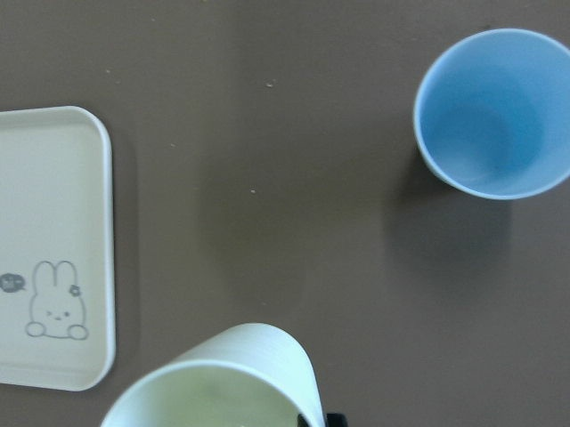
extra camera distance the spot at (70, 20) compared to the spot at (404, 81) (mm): 61
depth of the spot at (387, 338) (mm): 276
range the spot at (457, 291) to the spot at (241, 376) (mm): 150
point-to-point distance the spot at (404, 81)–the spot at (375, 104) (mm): 24
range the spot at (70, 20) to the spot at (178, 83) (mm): 114
